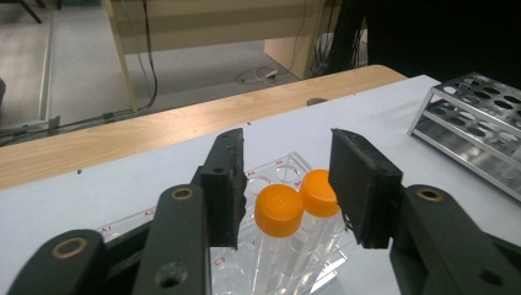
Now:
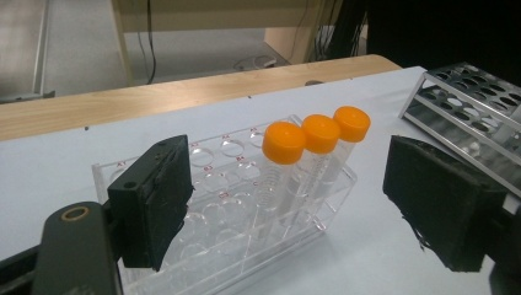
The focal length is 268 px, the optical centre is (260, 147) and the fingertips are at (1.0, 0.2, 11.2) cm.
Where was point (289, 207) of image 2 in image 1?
[295, 265]
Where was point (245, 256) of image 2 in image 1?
out of view
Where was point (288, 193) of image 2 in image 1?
[292, 252]
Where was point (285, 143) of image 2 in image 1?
[279, 214]
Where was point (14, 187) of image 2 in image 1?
out of view
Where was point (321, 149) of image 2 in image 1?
[324, 213]
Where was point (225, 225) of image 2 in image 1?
out of view
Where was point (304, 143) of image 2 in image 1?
[303, 211]
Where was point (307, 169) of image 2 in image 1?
[311, 230]
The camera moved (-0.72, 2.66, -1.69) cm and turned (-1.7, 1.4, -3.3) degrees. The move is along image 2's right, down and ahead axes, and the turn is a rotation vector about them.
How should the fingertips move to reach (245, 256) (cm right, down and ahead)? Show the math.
Match in image 1: out of view, so can't triangulate
Depth ≈ 18.8 cm
Right of the camera = (x - centre x) · depth / focal length = (245 - 260) · 18.8 / 268 = -1.1 cm
Down from the camera = (y - centre y) · depth / focal length = (256 - 147) · 18.8 / 268 = 7.6 cm
From the fingertips = (right, down, depth) - fingertips = (-1.1, 7.6, 18.8) - (1.0, 0.2, 11.2) = (-2.1, 7.4, 7.6) cm
If I closed now, would that point be between the fingertips? no
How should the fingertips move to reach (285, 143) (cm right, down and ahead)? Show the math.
Match in image 1: (279, 214)
Lens distortion: small
Corrected for the turn = (279, 214) rotated by (1.7, -1.4, 3.3) degrees = (269, 206)
Shift in y = 206 - 143 = 63 px
Pixels from centre = 206 - 147 = 59 px
Depth = (focal length · move down - pixels from centre · move ahead) / shift = (268 · 2.66 - 59 · (-1.69)) / 63 = (712.88 - (-99.71)) / 63 = 812.59 / 63 = 12.9 cm
Right of the camera = (x - centre x) · depth / focal length = (285 - 260) · 12.9 / 268 = 1.2 cm
Down from the camera = (y - centre y) · depth / focal length = (143 - 147) · 12.9 / 268 = -0.2 cm
From the fingertips = (right, down, depth) - fingertips = (1.2, -0.2, 12.9) - (1.0, 0.2, 11.2) = (0.2, -0.4, 1.7) cm
If I closed now, would that point be between the fingertips? no
